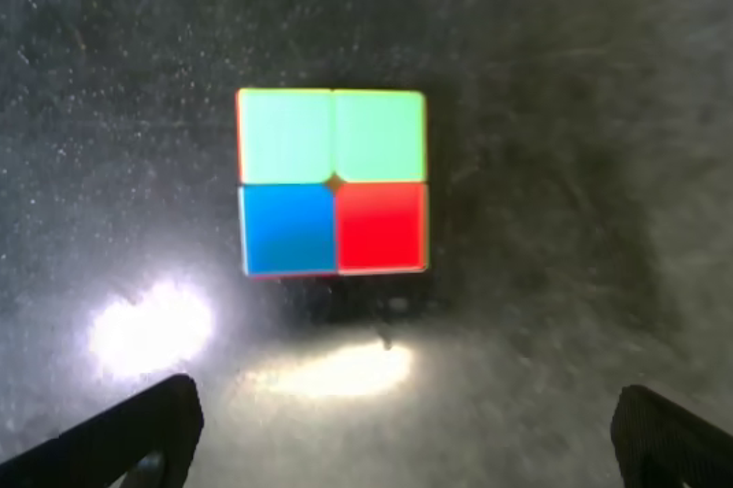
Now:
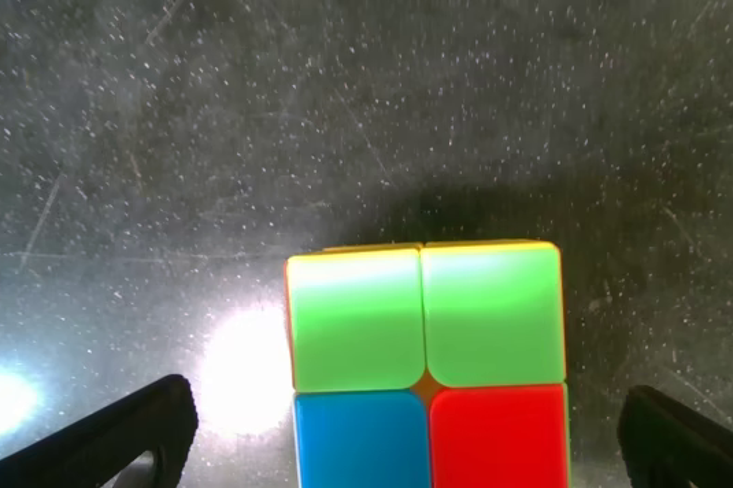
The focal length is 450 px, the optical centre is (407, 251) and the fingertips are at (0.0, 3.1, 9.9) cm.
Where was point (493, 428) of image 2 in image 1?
[378, 210]
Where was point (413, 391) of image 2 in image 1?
[325, 185]
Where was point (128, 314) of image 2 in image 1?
[72, 170]
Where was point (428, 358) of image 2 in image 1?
[335, 163]
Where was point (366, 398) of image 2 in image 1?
[293, 189]
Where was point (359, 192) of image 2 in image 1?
[282, 80]
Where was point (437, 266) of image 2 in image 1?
[344, 102]
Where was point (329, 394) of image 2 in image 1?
[266, 185]
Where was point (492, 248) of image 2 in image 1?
[380, 93]
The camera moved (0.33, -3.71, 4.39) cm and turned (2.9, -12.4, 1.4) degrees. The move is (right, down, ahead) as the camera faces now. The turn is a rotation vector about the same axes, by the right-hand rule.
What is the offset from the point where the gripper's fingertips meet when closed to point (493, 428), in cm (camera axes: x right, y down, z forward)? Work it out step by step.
Same point in image 1: (378, 210)
Lens distortion: small
Without the rotation = (378, 210) rotated by (-2.9, 12.4, -1.4) degrees = (475, 232)
Shift in y = 232 − 428 = -196 px
Pixels from centre = 232 − 251 = -19 px
Depth = (focal length × move down − pixels from centre × move ahead) ÷ shift = (450 × (-3.71) − (-19) × 4.39) ÷ (-196) = (-1669.5 − (-83.41)) ÷ (-196) = -1586.09 ÷ (-196) = 8.1 cm
Right of the camera = (x − centre x) × depth ÷ focal length = (493 − 407) × 8.1 ÷ 450 = 1.5 cm
Down from the camera = (y − centre y) × depth ÷ focal length = (428 − 251) × 8.1 ÷ 450 = 3.2 cm
From the fingertips = (right, down, depth) − fingertips = (1.5, 3.2, 8.1) − (0.0, 3.1, 9.9) = (1.5, 0.1, -1.8) cm
Would closing now pinch that exact spot? yes
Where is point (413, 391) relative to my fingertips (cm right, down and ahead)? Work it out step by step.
Same point in image 1: (325, 185)
Lens distortion: small
Without the rotation = (325, 185) rotated by (-2.9, 12.4, -1.4) degrees = (422, 210)
Shift in y = 210 − 391 = -181 px
Pixels from centre = 210 − 251 = -41 px
Depth = (focal length × move down − pixels from centre × move ahead) ÷ shift = (450 × (-3.71) − (-41) × 4.39) ÷ (-181) = (-1669.5 − (-179.99)) ÷ (-181) = -1489.51 ÷ (-181) = 8.2 cm
Right of the camera = (x − centre x) × depth ÷ focal length = (413 − 407) × 8.2 ÷ 450 = 0.1 cm
Down from the camera = (y − centre y) × depth ÷ focal length = (391 − 251) × 8.2 ÷ 450 = 2.6 cm
From the fingertips = (right, down, depth) − fingertips = (0.1, 2.6, 8.2) − (0.0, 3.1, 9.9) = (0.1, -0.5, -1.7) cm
Would closing now pinch that exact spot? maybe
